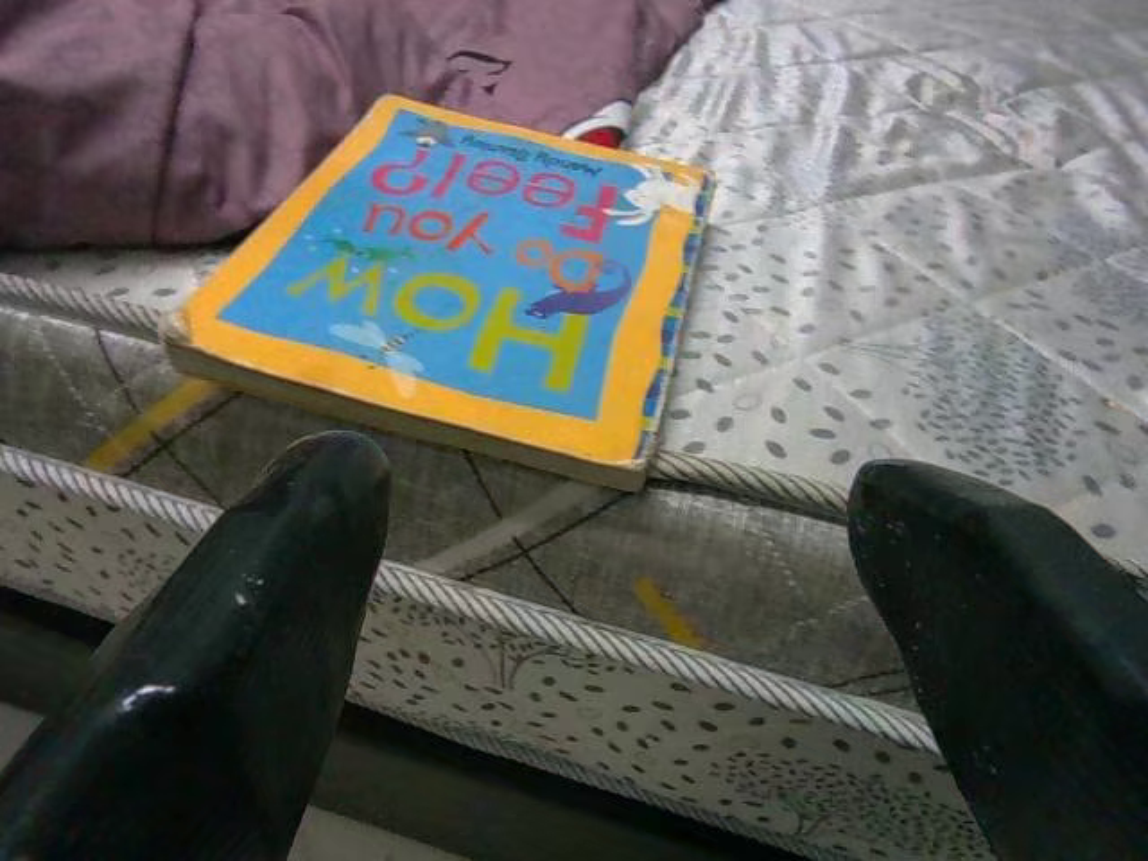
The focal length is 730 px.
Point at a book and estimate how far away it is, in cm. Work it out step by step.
Position in the image: (470, 269)
Edges: (255, 232), (679, 333)
Span in pixels = √((679 - 255)² + (333 - 232)²) = 436 px
Actual span ≈ 16.8 cm
Depth = focal length × actual span / span in pixels = 730 × 16.8 / 436 = 28.1 cm
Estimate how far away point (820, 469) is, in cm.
25.1
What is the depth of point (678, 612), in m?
0.254
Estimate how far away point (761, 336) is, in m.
0.303
